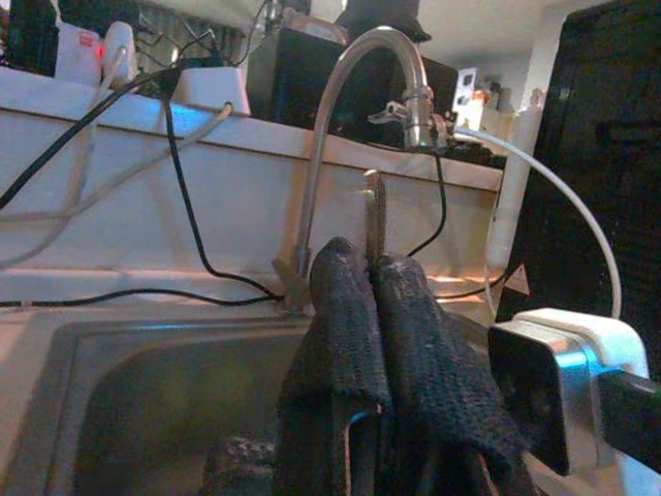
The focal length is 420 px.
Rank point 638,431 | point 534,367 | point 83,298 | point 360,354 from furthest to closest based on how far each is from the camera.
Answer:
point 83,298
point 534,367
point 638,431
point 360,354

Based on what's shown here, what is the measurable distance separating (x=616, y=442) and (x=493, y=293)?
22.15 inches

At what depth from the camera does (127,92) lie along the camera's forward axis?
429mm

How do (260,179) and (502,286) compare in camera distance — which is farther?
(502,286)

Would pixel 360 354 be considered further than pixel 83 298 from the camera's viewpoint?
No

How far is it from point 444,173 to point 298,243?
278mm

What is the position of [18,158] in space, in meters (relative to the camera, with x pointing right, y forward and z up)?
(-0.304, 0.395, 0.090)

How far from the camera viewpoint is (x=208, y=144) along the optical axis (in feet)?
1.596

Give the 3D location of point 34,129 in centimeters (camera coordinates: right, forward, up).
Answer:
(-28.9, 39.6, 11.8)

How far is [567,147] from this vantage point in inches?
21.66

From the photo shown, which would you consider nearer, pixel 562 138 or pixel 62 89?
pixel 62 89

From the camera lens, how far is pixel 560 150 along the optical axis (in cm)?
55.8

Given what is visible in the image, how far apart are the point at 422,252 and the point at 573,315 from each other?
56.5 centimetres

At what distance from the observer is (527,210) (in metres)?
0.593

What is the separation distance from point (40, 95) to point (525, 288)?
619 millimetres

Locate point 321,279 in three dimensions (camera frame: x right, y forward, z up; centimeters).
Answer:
(-0.3, 8.2, -0.6)

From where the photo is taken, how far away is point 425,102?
35.6 centimetres

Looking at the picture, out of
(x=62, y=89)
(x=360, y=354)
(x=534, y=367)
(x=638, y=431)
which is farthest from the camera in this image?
(x=62, y=89)

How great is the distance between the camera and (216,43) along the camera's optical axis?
461mm

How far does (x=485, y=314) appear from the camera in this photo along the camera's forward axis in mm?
670

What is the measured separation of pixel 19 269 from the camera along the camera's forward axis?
0.436 m

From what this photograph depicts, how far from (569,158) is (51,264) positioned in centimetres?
64.2

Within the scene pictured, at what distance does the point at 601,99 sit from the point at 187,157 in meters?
0.511
